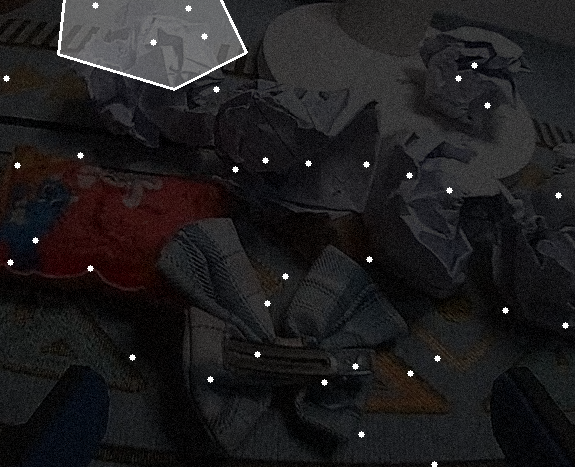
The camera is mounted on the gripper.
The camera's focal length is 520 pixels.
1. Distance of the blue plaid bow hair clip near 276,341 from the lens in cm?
About 14.7 centimetres.
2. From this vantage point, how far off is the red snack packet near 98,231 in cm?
Maybe 15.3 centimetres.
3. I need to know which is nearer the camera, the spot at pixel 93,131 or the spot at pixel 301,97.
Should be the spot at pixel 301,97.
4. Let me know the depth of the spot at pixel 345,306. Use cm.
16.7 centimetres, roughly.
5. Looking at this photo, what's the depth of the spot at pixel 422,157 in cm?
It's 16.7 centimetres away.
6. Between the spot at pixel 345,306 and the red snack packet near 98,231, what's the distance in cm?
Looks like 8.2 centimetres.
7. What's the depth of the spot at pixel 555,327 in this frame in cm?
Roughly 18.4 centimetres from the viewpoint.
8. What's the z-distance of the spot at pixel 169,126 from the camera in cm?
Estimated at 19.6 centimetres.
